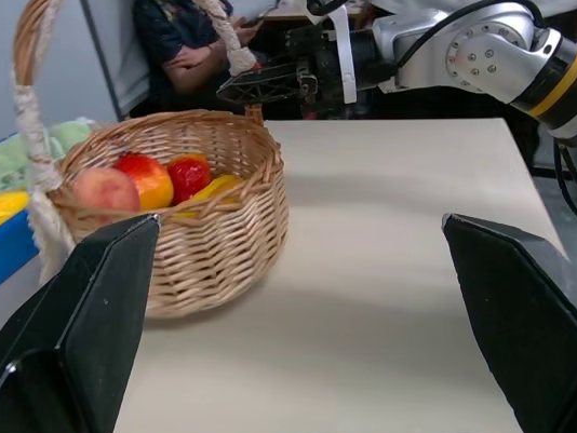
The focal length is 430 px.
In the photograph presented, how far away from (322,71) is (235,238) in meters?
0.147

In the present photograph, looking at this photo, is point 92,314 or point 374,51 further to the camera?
point 374,51

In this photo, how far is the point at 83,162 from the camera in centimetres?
40.7

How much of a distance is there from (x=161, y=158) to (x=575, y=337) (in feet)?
1.480

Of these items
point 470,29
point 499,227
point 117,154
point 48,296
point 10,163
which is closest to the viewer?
point 48,296

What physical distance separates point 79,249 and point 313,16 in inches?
11.65

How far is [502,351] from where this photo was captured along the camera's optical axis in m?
0.081

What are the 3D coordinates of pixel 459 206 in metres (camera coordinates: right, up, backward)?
(0.191, 0.011, -0.485)

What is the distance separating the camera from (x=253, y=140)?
1.372 ft

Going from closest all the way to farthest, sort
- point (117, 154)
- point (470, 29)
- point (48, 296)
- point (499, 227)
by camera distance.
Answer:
point (48, 296) → point (499, 227) → point (470, 29) → point (117, 154)

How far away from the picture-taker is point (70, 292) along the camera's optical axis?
0.065m

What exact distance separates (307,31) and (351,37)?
3.5 cm

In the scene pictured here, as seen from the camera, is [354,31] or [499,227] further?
[354,31]

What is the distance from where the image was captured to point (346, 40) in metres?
0.323

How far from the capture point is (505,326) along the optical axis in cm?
8.1

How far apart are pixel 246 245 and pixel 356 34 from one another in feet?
0.629

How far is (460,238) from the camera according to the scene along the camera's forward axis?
96mm

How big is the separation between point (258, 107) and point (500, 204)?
0.947 ft

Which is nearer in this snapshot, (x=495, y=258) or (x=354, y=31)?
(x=495, y=258)

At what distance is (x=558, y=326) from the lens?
0.221 feet

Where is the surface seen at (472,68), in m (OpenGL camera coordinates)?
(0.135, 0.109, -0.316)

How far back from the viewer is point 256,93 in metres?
0.360

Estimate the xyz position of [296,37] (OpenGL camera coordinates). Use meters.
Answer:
(0.006, 0.144, -0.338)
